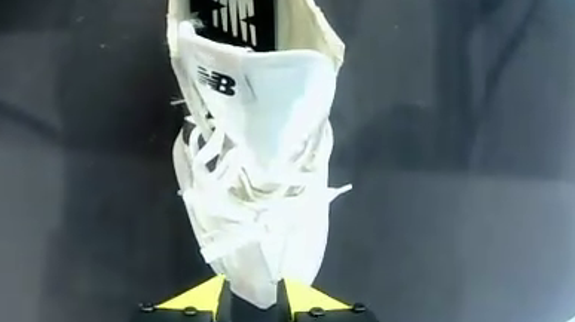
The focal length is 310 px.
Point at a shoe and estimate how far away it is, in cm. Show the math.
Pixel: (241, 190)
Edge pixels: (183, 97), (335, 89)
Apparent size = sqrt((335 - 183)^2 + (97 - 89)^2) = 152 px
Real size ≈ 7.2 cm
Depth = focal length * real size / apparent size = 310 * 7.2 / 152 = 14.7 cm
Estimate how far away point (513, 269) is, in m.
0.295
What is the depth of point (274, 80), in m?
0.122
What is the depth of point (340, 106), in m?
0.252
